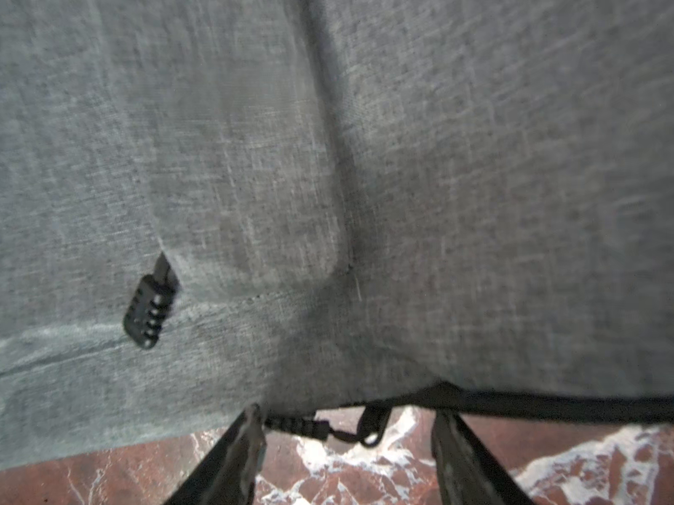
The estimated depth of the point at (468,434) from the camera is 7.7cm.
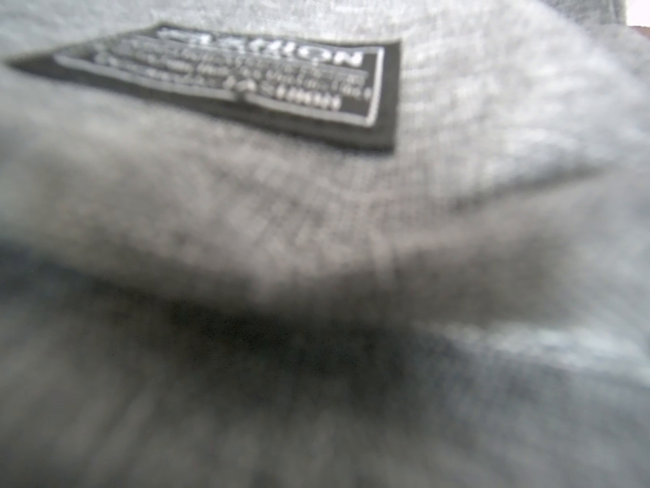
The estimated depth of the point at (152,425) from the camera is 6.2cm.
